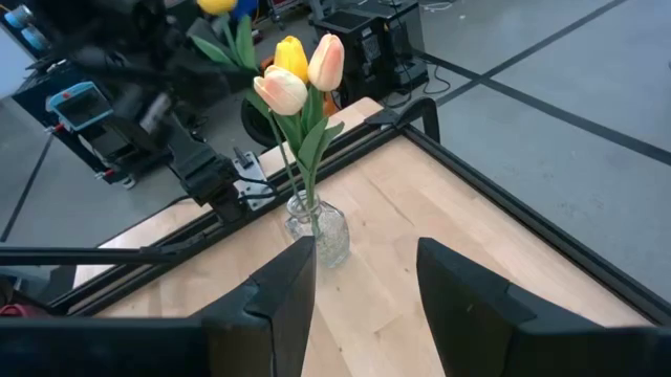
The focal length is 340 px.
The end effector reaches the cream tulip at x=282, y=91 with its fingertips after moving 2.2 inches to the left, 1.3 inches up and 7.9 inches forward.
